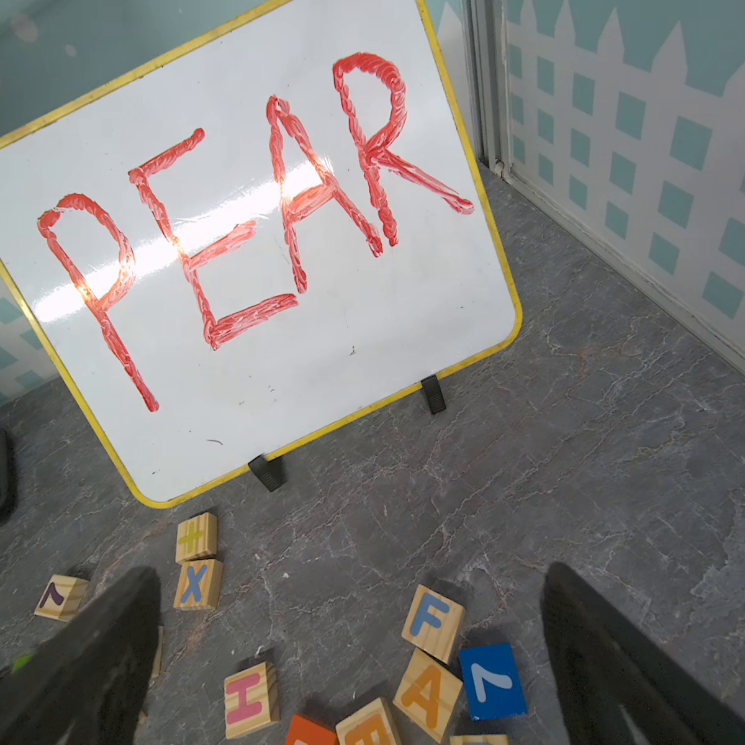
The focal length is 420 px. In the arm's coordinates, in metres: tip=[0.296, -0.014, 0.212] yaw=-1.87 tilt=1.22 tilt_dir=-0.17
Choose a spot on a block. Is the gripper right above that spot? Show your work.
Block: pixel (428, 693)
Going straight down, the gripper lands at: (467, 697)
Offset right in the image: about -0.022 m
Offset up in the image: about 0.003 m
Image right, in the arm's axes = (cos(yaw), sin(yaw)) = (cos(-1.87), sin(-1.87)) = (-0.295, -0.956)
Image up, in the arm's axes = (-sin(yaw), cos(yaw)) = (0.956, -0.295)
Move = offset right * image right + offset up * image up = -0.022 * (-0.295, -0.956) + 0.003 * (0.956, -0.295) = (0.009, 0.020) m
Goal = tip + move = (0.296, -0.014) + (0.009, 0.020) = (0.305, 0.006) m
Distance to move = sqrt(0.009^2 + 0.020^2) = 0.022 m
Lined up (within 0.02 m)? 0.022 >= 0.02, so no
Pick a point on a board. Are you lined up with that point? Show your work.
Board: pixel (346, 361)
Going straight down, the gripper lands at: (467, 697)
Offset right in the image: about -0.056 m
Offset up in the image: about 0.203 m
Image right, in the arm's axes = (cos(yaw), sin(yaw)) = (cos(-1.87), sin(-1.87)) = (-0.295, -0.956)
Image up, in the arm's axes = (-sin(yaw), cos(yaw)) = (0.956, -0.295)
Move = offset right * image right + offset up * image up = -0.056 * (-0.295, -0.956) + 0.203 * (0.956, -0.295) = (0.211, -0.006) m
Goal = tip + move = (0.296, -0.014) + (0.211, -0.006) = (0.507, -0.020) m
Distance to move = sqrt(0.211^2 + (-0.006)^2) = 0.211 m
Lined up (within 0.02 m)? 0.211 >= 0.02, so no
